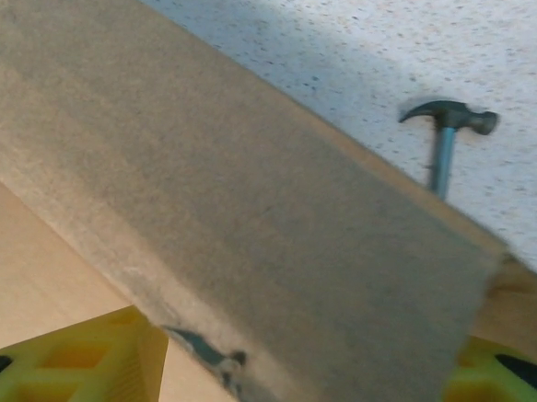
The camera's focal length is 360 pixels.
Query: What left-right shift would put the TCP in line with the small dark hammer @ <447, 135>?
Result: Right by 14.6 cm
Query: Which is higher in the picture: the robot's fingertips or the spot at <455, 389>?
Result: The robot's fingertips
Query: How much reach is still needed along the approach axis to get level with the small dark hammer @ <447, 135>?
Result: 18.2 cm
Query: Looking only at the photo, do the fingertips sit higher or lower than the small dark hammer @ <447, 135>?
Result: Lower
